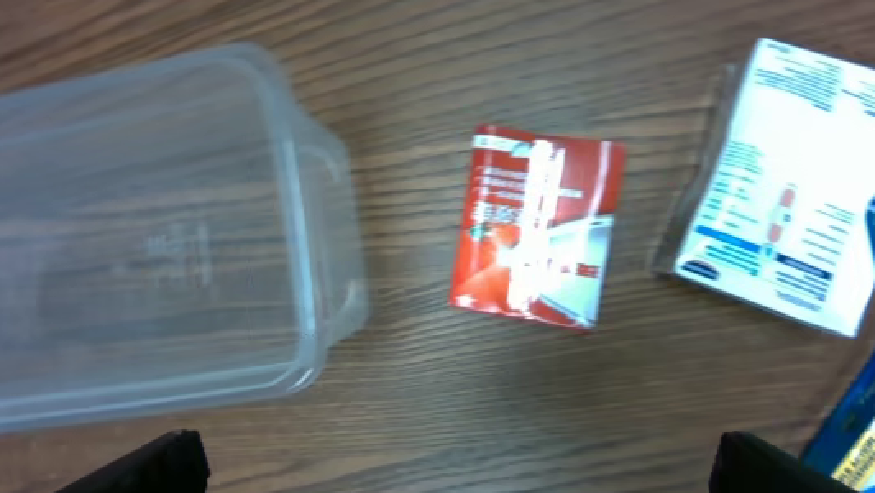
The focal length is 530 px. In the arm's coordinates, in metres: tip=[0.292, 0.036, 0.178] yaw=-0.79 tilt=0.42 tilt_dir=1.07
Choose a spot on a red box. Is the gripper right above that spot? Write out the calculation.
Red box: pixel (545, 178)
Spot straight below the gripper: (499, 322)
Offset right in the picture ≈ 0.022 m
Offset up in the picture ≈ 0.072 m
Picture right, in the arm's axes = (cos(yaw), sin(yaw)) = (cos(-0.79), sin(-0.79)) = (0.704, -0.710)
Picture up, in the arm's axes = (-sin(yaw), cos(yaw)) = (0.710, 0.704)
Move = offset right * picture right + offset up * picture up = 0.022 * (0.704, -0.710) + 0.072 * (0.710, 0.704) = (0.067, 0.035) m
New position = tip + move = (0.292, 0.036) + (0.067, 0.035) = (0.359, 0.071) m
Length of the move = sqrt(0.067^2 + 0.035^2) = 0.076 m
Lined up (within 0.02 m)? 0.076 >= 0.02, so no
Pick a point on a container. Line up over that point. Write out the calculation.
Container: pixel (148, 268)
Spot straight below the gripper: (499, 322)
Offset right in the picture ≈ -0.207 m
Offset up in the picture ≈ 0.027 m
Picture right, in the arm's axes = (cos(yaw), sin(yaw)) = (cos(-0.79), sin(-0.79)) = (0.704, -0.710)
Picture up, in the arm's axes = (-sin(yaw), cos(yaw)) = (0.710, 0.704)
Move = offset right * picture right + offset up * picture up = -0.207 * (0.704, -0.710) + 0.027 * (0.710, 0.704) = (-0.127, 0.166) m
New position = tip + move = (0.292, 0.036) + (-0.127, 0.166) = (0.165, 0.202) m
Length of the move = sqrt((-0.127)^2 + 0.166^2) = 0.209 m
Lined up already (within 0.02 m)? 0.209 >= 0.02, so no
